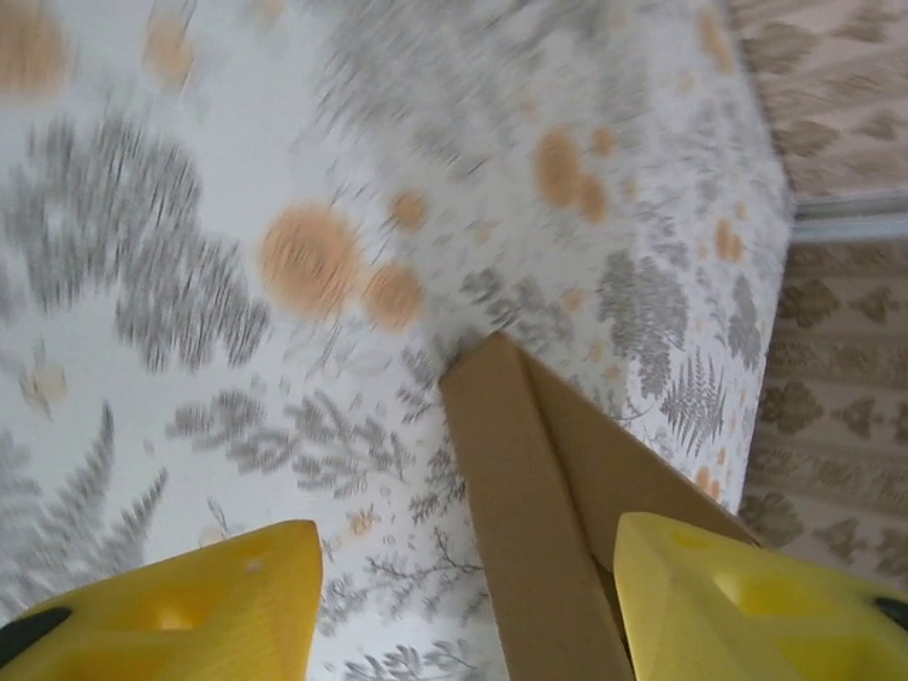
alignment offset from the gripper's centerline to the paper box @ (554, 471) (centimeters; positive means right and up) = 3.3, -5.9
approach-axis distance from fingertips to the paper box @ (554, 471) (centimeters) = 9.2
